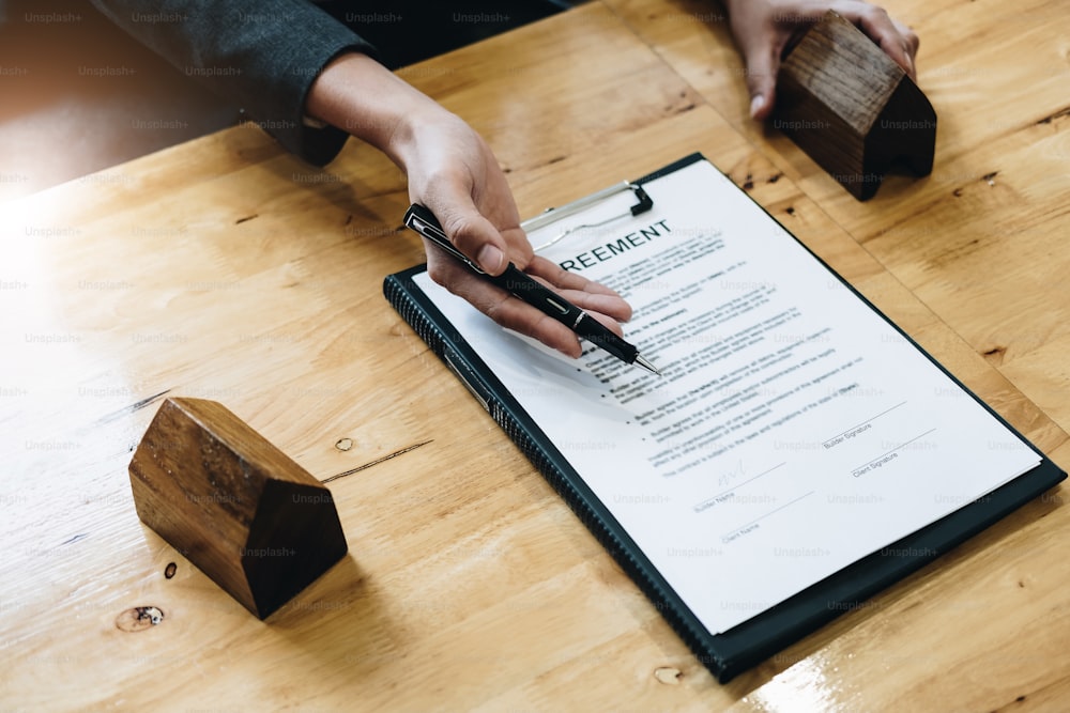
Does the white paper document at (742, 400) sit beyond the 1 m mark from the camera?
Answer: No.
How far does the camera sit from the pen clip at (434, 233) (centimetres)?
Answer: Roughly 80.4 cm from the viewpoint.
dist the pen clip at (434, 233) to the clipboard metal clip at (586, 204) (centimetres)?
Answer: Around 10.4 cm.
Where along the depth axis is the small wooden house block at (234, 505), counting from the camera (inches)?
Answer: Roughly 26.8 in.
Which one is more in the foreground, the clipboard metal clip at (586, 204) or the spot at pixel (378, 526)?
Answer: the spot at pixel (378, 526)
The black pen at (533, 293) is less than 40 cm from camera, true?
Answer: No.
